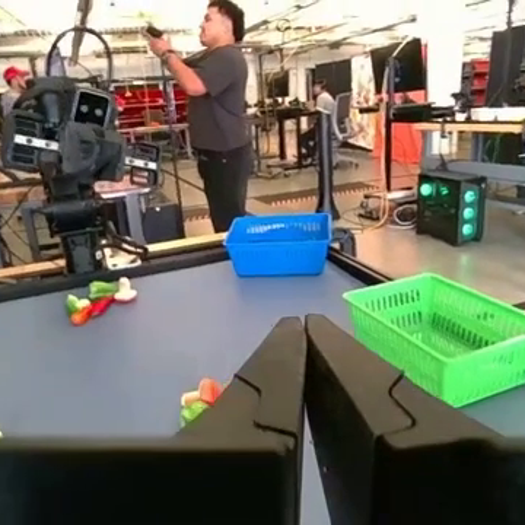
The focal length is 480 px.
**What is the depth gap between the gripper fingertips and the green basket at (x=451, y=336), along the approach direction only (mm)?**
~326 mm

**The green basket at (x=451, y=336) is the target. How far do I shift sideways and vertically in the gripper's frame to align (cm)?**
Right: 19.3 cm, then down: 18.3 cm

